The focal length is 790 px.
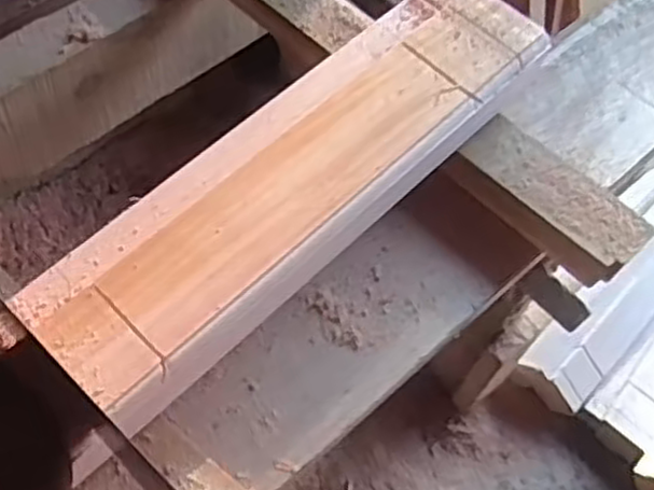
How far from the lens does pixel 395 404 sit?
128.1 centimetres

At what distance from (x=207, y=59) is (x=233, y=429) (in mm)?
449

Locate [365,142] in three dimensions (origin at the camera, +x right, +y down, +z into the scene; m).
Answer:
(0.024, -0.072, 0.565)

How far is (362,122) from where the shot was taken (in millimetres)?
574

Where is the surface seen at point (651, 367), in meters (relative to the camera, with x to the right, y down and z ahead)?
(0.494, 0.191, 1.303)

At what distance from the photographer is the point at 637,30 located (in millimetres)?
781

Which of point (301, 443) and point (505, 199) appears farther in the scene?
point (505, 199)

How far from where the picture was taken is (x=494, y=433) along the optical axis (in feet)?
4.20

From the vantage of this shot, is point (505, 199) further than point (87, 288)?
Yes

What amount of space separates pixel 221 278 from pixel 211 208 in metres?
0.05

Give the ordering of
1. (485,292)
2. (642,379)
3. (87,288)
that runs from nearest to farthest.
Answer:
(87,288)
(485,292)
(642,379)

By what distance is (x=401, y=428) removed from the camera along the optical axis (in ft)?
4.19

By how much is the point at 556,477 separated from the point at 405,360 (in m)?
0.79

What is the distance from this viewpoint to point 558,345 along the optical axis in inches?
49.66

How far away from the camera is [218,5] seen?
0.79 m

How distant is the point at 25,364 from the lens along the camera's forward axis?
43.6cm

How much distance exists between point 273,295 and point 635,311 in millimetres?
962

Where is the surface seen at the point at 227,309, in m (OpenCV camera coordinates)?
(-0.065, 0.041, 0.495)

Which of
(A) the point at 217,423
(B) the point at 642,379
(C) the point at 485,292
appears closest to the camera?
(A) the point at 217,423

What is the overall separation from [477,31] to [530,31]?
0.134 ft

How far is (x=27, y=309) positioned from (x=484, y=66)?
14.68 inches

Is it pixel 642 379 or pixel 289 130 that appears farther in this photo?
pixel 642 379

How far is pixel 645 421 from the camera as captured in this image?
1.27 m
